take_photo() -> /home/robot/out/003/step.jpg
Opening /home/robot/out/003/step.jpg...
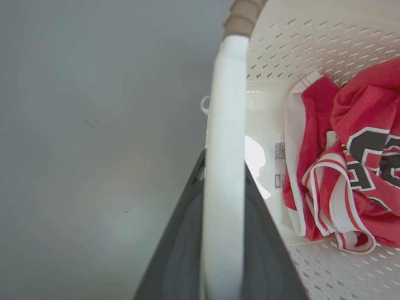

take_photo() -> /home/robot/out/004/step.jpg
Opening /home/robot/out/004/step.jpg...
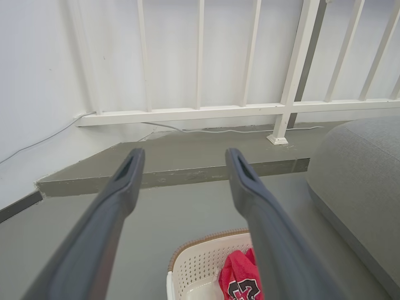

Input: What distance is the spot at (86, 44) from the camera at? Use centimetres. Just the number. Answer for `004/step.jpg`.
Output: 61.7
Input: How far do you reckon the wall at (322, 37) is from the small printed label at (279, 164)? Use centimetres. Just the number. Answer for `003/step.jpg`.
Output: 12.7
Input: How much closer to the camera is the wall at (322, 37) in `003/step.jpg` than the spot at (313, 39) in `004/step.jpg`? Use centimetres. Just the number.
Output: 82.1
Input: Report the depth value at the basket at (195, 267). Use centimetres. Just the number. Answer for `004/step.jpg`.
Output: 48.9
